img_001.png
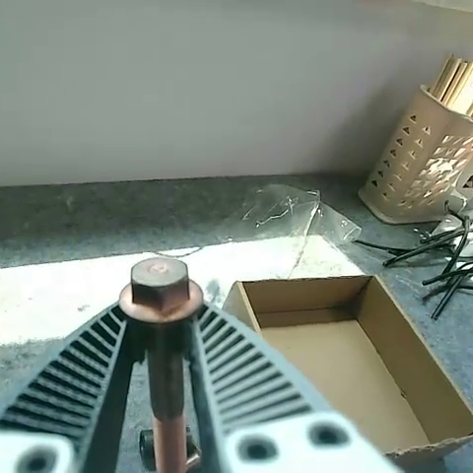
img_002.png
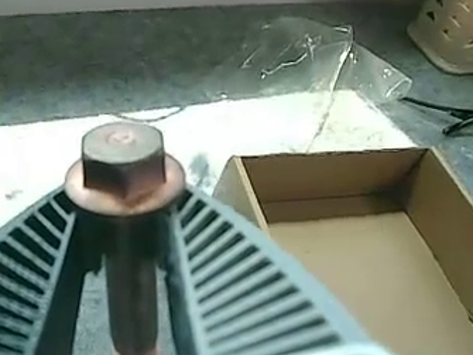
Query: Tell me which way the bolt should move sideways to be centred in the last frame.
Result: right
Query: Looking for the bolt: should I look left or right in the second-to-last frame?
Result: left
